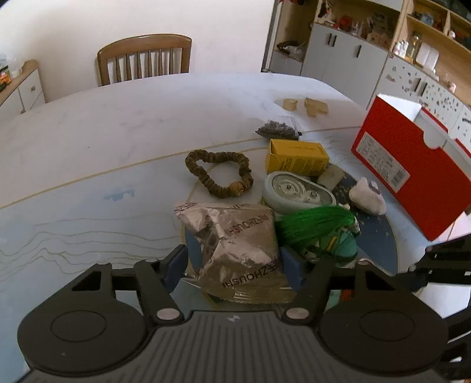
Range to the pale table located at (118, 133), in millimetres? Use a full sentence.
The pale table located at (118, 133) appears at a camera distance of 276 millimetres.

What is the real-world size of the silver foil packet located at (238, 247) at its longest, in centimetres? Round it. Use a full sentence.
End to end, the silver foil packet located at (238, 247) spans about 7 centimetres.

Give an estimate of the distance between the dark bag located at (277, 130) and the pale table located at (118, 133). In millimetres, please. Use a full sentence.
The straight-line distance between the dark bag located at (277, 130) and the pale table located at (118, 133) is 223 millimetres.

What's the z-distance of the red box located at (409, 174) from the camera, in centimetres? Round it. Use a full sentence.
In camera coordinates, the red box located at (409, 174) has a depth of 23 centimetres.

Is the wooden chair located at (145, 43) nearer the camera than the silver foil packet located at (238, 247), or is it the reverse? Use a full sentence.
In the comparison between the wooden chair located at (145, 43) and the silver foil packet located at (238, 247), the closer to the camera is the silver foil packet.

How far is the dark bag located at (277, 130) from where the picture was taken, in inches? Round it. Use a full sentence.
The camera is separated from the dark bag located at (277, 130) by 11 inches.

